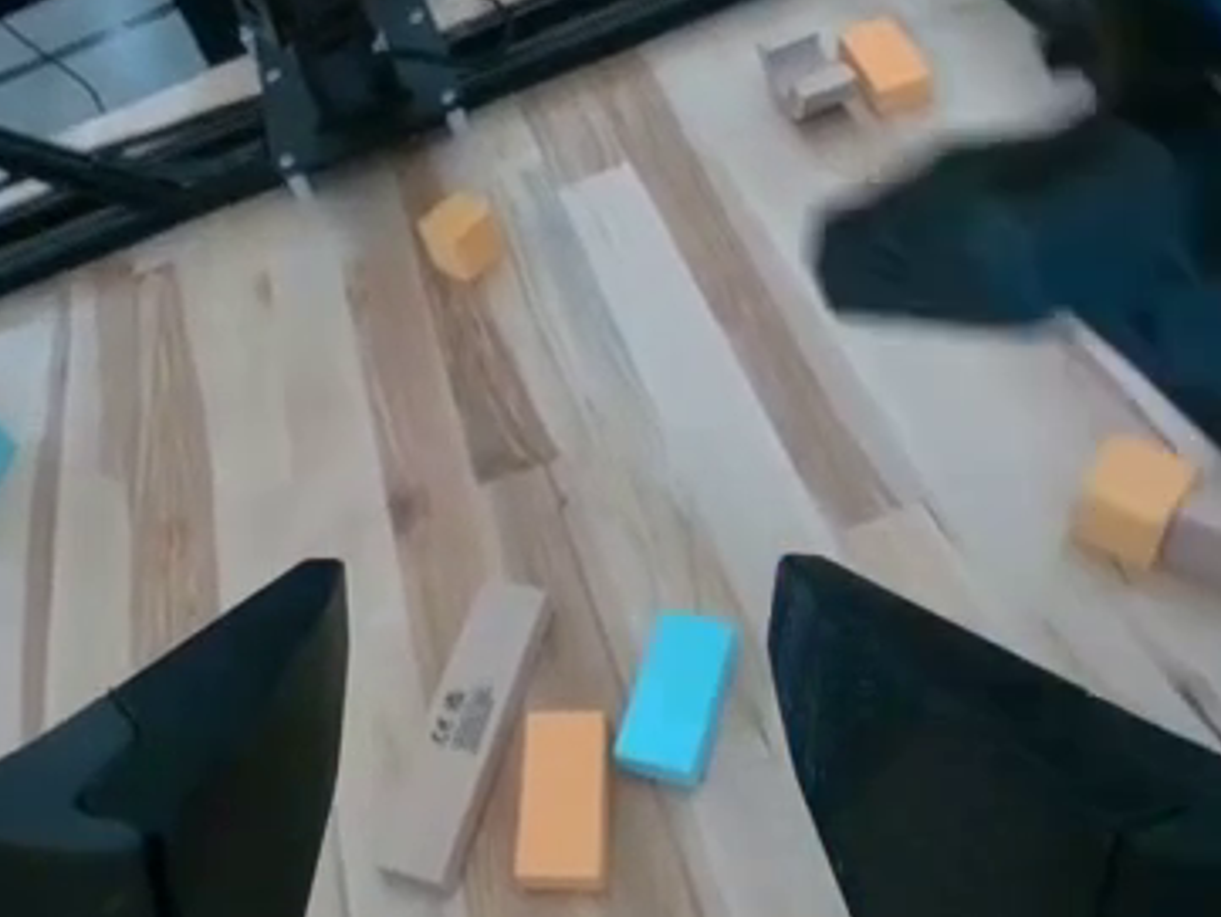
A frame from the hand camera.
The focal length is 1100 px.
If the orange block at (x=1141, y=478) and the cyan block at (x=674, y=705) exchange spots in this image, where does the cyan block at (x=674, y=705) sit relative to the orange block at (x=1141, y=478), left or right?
right
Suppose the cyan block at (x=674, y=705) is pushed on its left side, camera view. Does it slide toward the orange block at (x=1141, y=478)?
yes
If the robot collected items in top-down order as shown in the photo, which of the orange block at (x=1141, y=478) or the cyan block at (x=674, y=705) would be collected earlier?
the orange block
